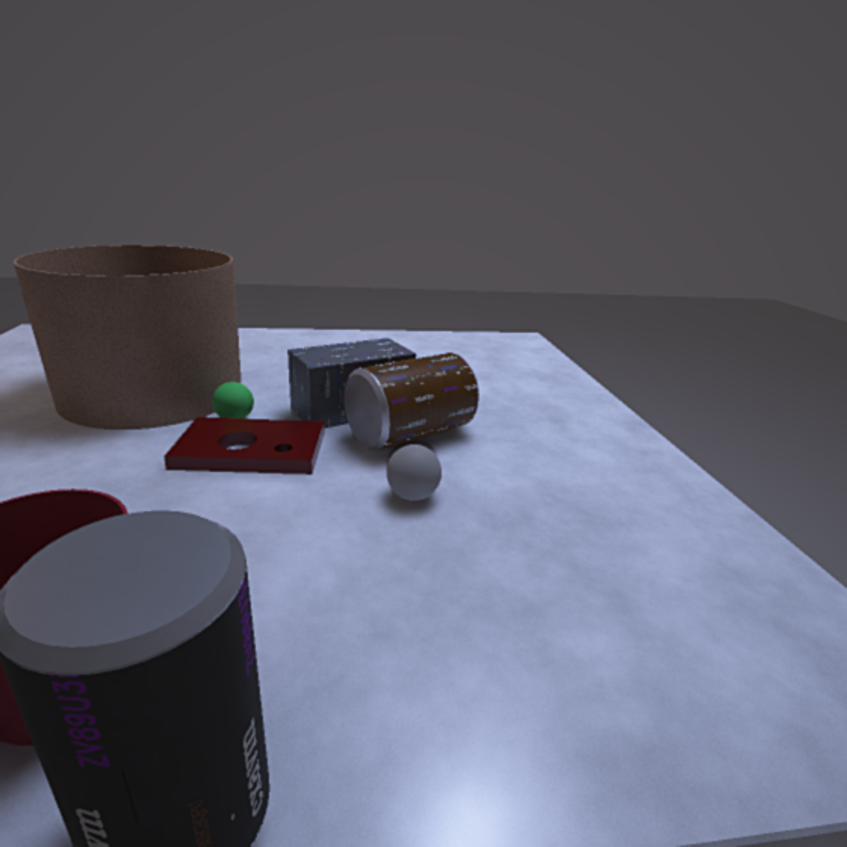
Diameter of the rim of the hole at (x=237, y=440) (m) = 0.032 meters
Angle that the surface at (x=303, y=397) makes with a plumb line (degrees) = 0 degrees
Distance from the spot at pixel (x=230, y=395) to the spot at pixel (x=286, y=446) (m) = 0.088 meters
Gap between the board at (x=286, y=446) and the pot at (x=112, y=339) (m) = 0.021 meters
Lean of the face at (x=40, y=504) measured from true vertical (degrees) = 0 degrees
